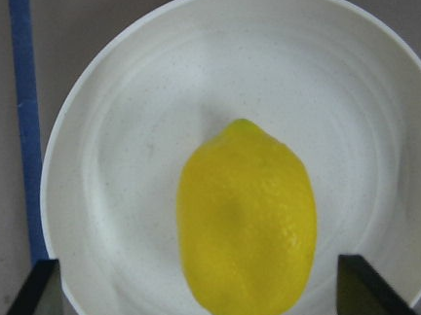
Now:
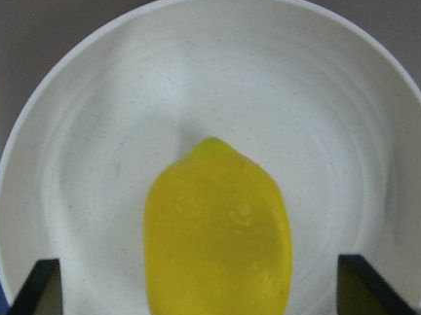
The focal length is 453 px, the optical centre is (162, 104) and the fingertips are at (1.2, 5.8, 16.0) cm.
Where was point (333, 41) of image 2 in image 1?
[352, 31]
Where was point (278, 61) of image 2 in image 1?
[300, 50]
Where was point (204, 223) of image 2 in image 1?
[238, 193]
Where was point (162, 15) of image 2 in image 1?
[195, 6]
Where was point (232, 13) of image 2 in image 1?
[259, 5]
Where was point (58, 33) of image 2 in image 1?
[98, 24]
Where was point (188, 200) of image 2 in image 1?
[223, 173]
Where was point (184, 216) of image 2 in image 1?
[220, 187]
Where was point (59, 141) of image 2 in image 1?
[99, 123]
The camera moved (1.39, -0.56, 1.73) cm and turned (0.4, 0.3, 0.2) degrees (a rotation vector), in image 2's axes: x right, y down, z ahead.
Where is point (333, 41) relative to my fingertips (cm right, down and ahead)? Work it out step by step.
Match in image 1: (352, 31)
Lens distortion: small
Without the rotation = (352, 31) rotated by (-0.4, -0.3, -0.2) degrees = (349, 34)
Disparity in x = 349 - 333 = 16 px
Pixels from centre = 349 - 162 = 187 px
Depth = (focal length × move right - pixels from centre × move ahead) / disparity = (453 × 1.39 - 187 × 1.73) / 16 = (629.67 - 323.51) / 16 = 306.16 / 16 = 19.1 cm
Right of the camera = (x - centre x) × depth / focal length = (333 - 162) × 19.1 / 453 = 7.2 cm
Down from the camera = (y - centre y) × depth / focal length = (41 - 104) × 19.1 / 453 = -2.7 cm
From the fingertips = (right, down, depth) - fingertips = (7.2, -2.7, 19.1) - (1.2, 5.8, 16.0) = (6.0, -8.5, 3.1) cm
If I closed now, would that point be between the fingertips? no
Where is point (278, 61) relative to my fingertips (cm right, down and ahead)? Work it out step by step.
Match in image 1: (300, 50)
Lens distortion: small
Without the rotation = (300, 50) rotated by (-0.4, -0.3, -0.2) degrees = (297, 53)
Disparity in x = 297 - 278 = 19 px
Pixels from centre = 297 - 162 = 135 px
Depth = (focal length × move right - pixels from centre × move ahead) / disparity = (453 × 1.39 - 135 × 1.73) / 19 = (629.67 - 233.55) / 19 = 396.12 / 19 = 20.8 cm
Right of the camera = (x - centre x) × depth / focal length = (278 - 162) × 20.8 / 453 = 5.3 cm
Down from the camera = (y - centre y) × depth / focal length = (61 - 104) × 20.8 / 453 = -2.0 cm
From the fingertips = (right, down, depth) - fingertips = (5.3, -2.0, 20.8) - (1.2, 5.8, 16.0) = (4.1, -7.8, 4.8) cm
If I closed now, would that point be between the fingertips? no
